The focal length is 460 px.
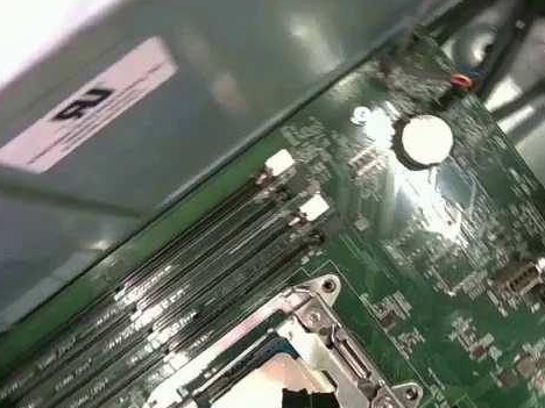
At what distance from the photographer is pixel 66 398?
17.8 cm

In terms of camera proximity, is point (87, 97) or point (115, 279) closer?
point (87, 97)

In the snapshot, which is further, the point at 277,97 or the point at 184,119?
the point at 277,97

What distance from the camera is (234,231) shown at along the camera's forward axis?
0.18 metres

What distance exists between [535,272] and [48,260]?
0.18 metres

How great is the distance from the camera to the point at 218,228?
18.3 cm

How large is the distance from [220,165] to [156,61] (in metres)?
0.10

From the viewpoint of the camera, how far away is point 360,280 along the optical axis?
186 mm

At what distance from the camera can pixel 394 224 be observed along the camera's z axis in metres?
0.19

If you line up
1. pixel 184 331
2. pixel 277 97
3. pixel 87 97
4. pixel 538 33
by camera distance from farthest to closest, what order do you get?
pixel 538 33
pixel 184 331
pixel 277 97
pixel 87 97

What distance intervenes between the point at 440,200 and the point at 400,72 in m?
0.06

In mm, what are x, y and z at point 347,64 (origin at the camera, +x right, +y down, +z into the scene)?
(30, -55, 187)

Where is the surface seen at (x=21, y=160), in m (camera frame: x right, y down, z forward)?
(-0.041, -0.007, 0.075)

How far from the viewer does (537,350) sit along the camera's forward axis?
0.19 meters

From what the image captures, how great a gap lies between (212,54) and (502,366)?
0.17 meters

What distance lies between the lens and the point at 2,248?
106 millimetres

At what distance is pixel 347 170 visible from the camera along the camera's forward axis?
18.9cm

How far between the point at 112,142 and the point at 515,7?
0.19m

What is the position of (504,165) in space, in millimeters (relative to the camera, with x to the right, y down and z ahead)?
(97, -16, 191)

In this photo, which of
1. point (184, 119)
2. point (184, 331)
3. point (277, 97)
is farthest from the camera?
point (184, 331)

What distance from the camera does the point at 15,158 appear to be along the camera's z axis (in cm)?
7.4

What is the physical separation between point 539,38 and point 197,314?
197 millimetres

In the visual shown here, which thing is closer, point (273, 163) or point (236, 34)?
point (236, 34)
